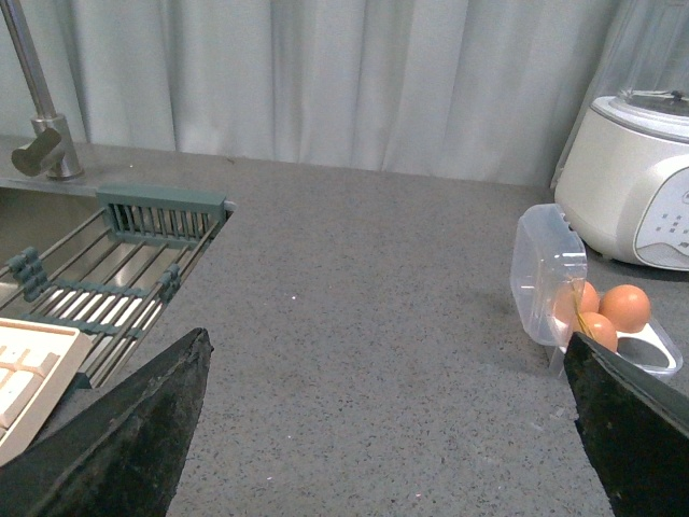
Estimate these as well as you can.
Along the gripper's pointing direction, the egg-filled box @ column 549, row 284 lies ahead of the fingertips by 0.19 metres.
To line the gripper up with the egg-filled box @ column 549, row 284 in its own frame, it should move 0.14 metres to the right and 0.10 metres down.
